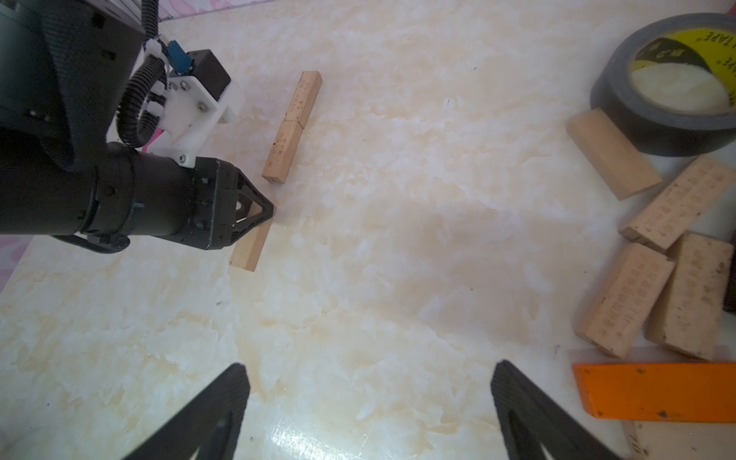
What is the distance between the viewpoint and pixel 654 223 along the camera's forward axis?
0.188 meters

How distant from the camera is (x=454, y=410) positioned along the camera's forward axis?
0.198 m

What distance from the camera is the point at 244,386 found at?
9.5 cm

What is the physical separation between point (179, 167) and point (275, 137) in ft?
0.578

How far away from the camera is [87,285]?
0.360 metres

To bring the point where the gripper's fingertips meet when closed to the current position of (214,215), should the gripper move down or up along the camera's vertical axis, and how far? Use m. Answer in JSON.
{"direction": "up", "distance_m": 0.061}

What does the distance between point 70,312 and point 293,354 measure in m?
0.352

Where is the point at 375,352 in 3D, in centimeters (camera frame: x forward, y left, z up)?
(22.7, -0.9, -10.0)

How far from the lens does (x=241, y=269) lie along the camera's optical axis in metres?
0.296

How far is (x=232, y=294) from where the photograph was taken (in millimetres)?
288

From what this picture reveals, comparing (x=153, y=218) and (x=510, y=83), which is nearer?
(x=153, y=218)

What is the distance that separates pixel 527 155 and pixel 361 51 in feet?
0.818

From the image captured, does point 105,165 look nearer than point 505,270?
Yes

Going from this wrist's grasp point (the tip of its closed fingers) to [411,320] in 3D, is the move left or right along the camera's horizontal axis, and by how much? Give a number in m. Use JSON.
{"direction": "right", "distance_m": 0.041}

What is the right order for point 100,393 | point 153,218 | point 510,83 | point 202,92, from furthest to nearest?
point 100,393 > point 510,83 > point 202,92 > point 153,218

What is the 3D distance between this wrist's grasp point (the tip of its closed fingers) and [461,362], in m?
0.144

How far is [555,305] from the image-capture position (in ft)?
0.660

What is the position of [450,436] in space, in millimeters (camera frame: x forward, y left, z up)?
(194, -65, -145)

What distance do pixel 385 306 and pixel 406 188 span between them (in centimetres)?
11.2

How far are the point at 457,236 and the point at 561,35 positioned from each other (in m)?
0.235

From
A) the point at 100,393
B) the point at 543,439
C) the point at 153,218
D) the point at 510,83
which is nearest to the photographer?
the point at 543,439

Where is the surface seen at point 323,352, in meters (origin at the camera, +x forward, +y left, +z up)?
(0.240, 0.038, -0.106)

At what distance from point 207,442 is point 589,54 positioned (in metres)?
0.397

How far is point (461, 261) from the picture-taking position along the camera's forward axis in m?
0.231

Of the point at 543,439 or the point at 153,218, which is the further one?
the point at 153,218

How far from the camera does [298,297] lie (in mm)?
265

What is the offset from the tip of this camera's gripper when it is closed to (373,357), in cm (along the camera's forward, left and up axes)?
(13.2, -0.7, -5.3)
